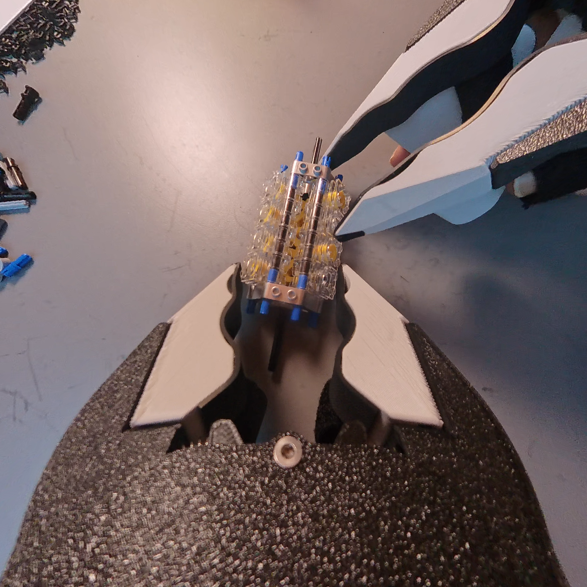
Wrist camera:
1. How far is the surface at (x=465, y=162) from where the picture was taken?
~9.1 centimetres
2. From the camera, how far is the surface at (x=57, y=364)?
~13.9 centimetres
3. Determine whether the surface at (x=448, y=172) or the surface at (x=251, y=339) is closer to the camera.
the surface at (x=448, y=172)
